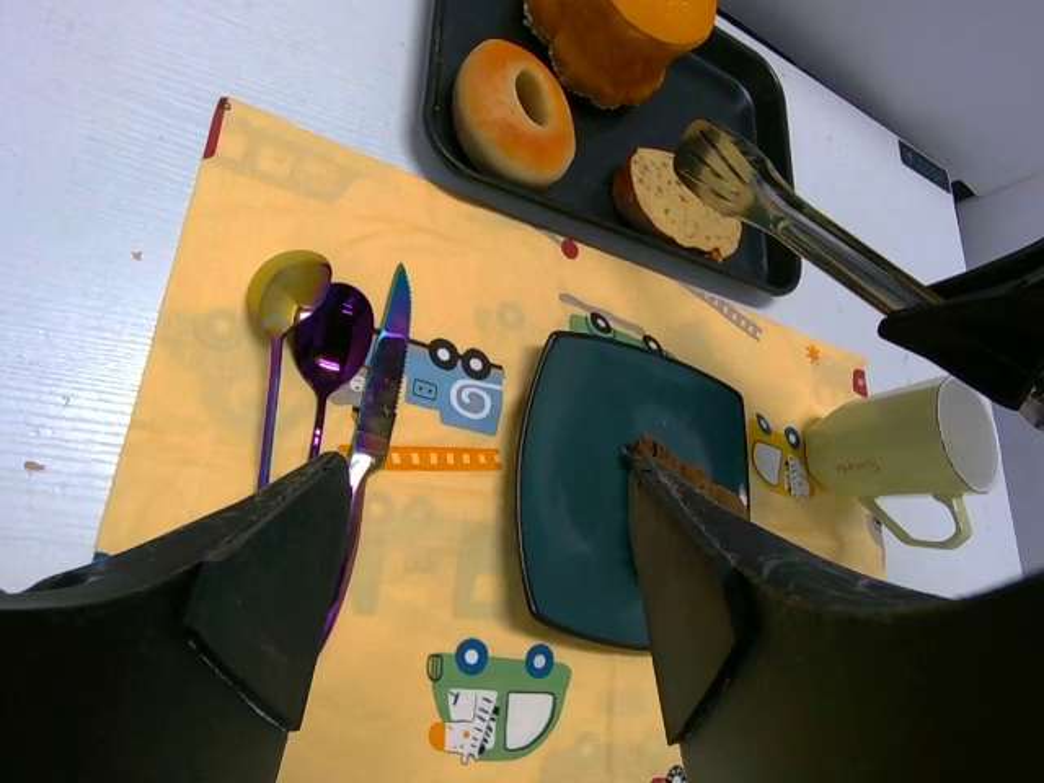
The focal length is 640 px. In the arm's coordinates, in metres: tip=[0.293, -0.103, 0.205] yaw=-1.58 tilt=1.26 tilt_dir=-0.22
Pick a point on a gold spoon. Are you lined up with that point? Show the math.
Gold spoon: at (281, 294)
Spot straight below the gripper: (286, 538)
Gap right in the picture ≈ -0.020 m
Gap up in the picture ≈ 0.113 m
Picture right, in the arm's axes = (cos(yaw), sin(yaw)) = (cos(-1.58), sin(-1.58)) = (-0.009, -1.000)
Picture up, in the arm's axes = (-sin(yaw), cos(yaw)) = (1.000, -0.009)
Move = gap right · picture right + gap up · picture up = -0.020 · (-0.009, -1.000) + 0.113 · (1.000, -0.009) = (0.113, 0.019) m
Target = tip + move = (0.293, -0.103) + (0.113, 0.019) = (0.406, -0.084) m
Length of the move = √(0.113² + 0.019²) = 0.115 m
Lined up (within 0.02 m)? 0.115 ≥ 0.02, so no
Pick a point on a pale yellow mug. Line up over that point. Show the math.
Pale yellow mug: at (889, 449)
Spot straight below the gripper: (286, 538)
Gap right in the picture ≈ 0.381 m
Gap up in the picture ≈ 0.074 m
Picture right, in the arm's axes = (cos(yaw), sin(yaw)) = (cos(-1.58), sin(-1.58)) = (-0.009, -1.000)
Picture up, in the arm's axes = (-sin(yaw), cos(yaw)) = (1.000, -0.009)
Move = gap right · picture right + gap up · picture up = 0.381 · (-0.009, -1.000) + 0.074 · (1.000, -0.009) = (0.071, -0.382) m
Target = tip + move = (0.293, -0.103) + (0.071, -0.382) = (0.364, -0.485) m
Length of the move = √(0.071² + (-0.382)²) = 0.389 m
Already lined up (within 0.02 m)? 0.389 ≥ 0.02, so no
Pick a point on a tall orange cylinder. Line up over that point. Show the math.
Tall orange cylinder: at (628, 33)
Spot straight below the gripper: (286, 538)
Gap right in the picture ≈ 0.157 m
Gap up in the picture ≈ 0.318 m
Picture right, in the arm's axes = (cos(yaw), sin(yaw)) = (cos(-1.58), sin(-1.58)) = (-0.009, -1.000)
Picture up, in the arm's axes = (-sin(yaw), cos(yaw)) = (1.000, -0.009)
Move = gap right · picture right + gap up · picture up = 0.157 · (-0.009, -1.000) + 0.318 · (1.000, -0.009) = (0.317, -0.160) m
Target = tip + move = (0.293, -0.103) + (0.317, -0.160) = (0.610, -0.263) m
Length of the move = √(0.317² + (-0.160)²) = 0.355 m
Already lined up (within 0.02 m)? 0.355 ≥ 0.02, so no
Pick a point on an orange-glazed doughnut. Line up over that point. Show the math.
Orange-glazed doughnut: at (514, 111)
Spot straight below the gripper: (286, 538)
Gap right in the picture ≈ 0.095 m
Gap up in the picture ≈ 0.254 m
Picture right, in the arm's axes = (cos(yaw), sin(yaw)) = (cos(-1.58), sin(-1.58)) = (-0.009, -1.000)
Picture up, in the arm's axes = (-sin(yaw), cos(yaw)) = (1.000, -0.009)
Move = gap right · picture right + gap up · picture up = 0.095 · (-0.009, -1.000) + 0.254 · (1.000, -0.009) = (0.253, -0.097) m
Target = tip + move = (0.293, -0.103) + (0.253, -0.097) = (0.546, -0.200) m
Length of the move = √(0.253² + (-0.097)²) = 0.271 m
Already lined up (within 0.02 m)? 0.271 ≥ 0.02, so no
